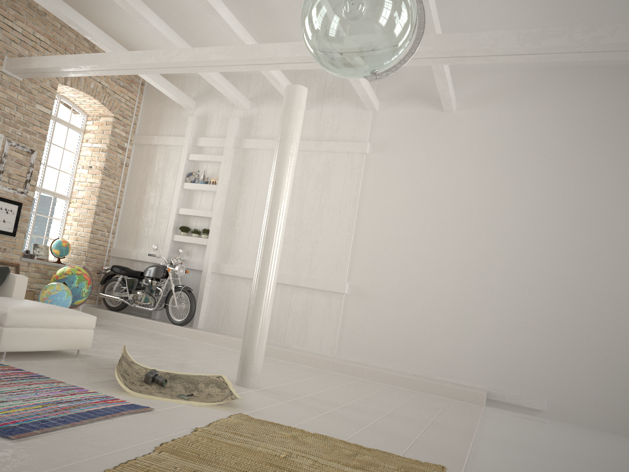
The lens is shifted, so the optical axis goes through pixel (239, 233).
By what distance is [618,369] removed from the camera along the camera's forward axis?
6.83 m

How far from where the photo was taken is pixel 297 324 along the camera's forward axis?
8705 millimetres

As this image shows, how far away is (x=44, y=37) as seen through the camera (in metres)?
8.57

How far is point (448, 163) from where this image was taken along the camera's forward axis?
26.7ft

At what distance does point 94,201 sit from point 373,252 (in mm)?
5049

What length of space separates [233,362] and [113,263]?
14.2 ft

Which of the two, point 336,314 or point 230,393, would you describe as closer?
point 230,393

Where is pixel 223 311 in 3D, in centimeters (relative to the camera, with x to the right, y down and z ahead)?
(-27, 134, 931)

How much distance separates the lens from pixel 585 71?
24.8 ft

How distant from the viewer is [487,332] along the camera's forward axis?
24.7 ft

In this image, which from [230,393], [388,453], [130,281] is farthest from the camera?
[130,281]

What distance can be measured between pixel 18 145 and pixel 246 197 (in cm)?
373

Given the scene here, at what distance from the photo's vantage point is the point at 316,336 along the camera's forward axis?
854 centimetres

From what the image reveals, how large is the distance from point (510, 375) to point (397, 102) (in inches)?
170

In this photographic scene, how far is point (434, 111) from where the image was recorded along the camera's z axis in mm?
8354

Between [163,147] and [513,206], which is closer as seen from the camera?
[513,206]

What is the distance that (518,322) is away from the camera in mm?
7387

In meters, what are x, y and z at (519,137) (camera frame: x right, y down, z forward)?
(3.99, -1.36, 7.77)

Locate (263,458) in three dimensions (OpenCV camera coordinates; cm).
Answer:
(14, 128, 311)

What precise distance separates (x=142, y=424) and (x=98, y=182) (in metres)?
7.28

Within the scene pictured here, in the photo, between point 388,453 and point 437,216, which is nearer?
point 388,453

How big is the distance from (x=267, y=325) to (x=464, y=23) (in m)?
4.74

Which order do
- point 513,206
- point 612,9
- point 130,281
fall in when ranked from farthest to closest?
point 130,281, point 513,206, point 612,9
